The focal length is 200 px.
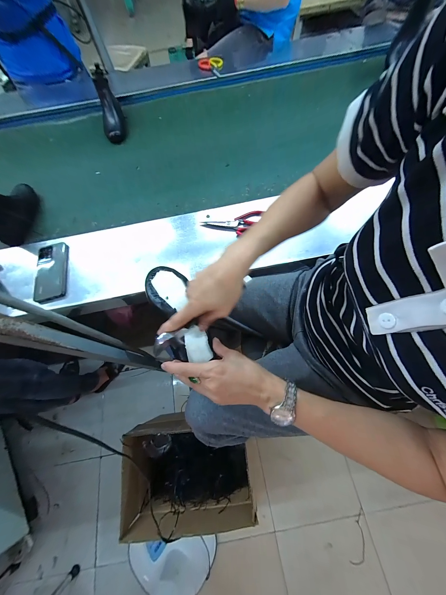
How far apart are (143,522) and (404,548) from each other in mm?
1092

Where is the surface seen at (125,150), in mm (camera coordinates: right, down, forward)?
(-395, -596, 821)

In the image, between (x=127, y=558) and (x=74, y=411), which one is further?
(x=74, y=411)

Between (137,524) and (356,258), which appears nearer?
(356,258)

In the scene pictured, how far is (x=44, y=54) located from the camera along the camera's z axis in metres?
0.956

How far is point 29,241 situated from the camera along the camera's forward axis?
645 mm

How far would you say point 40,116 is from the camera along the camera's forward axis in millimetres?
903

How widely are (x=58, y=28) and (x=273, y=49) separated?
1011 mm

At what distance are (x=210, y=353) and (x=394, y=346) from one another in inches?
9.37

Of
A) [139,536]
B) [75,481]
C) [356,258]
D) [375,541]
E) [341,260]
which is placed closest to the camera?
[356,258]

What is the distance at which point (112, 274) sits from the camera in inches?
21.16

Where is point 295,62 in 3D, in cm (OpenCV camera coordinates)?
(33.4, -107.6, 92.6)

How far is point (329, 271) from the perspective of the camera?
0.431 m

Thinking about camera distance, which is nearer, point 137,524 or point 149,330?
point 137,524

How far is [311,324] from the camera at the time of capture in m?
0.409

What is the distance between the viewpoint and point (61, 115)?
0.903 m

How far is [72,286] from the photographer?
0.542m

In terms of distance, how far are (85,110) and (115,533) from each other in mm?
1962

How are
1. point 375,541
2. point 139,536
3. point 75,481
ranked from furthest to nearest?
point 75,481 > point 375,541 > point 139,536

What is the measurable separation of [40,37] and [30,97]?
0.918 ft

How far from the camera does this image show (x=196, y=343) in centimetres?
34.6

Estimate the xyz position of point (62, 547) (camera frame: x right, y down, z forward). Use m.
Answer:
(-0.711, 1.105, 0.895)

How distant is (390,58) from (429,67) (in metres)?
1.209
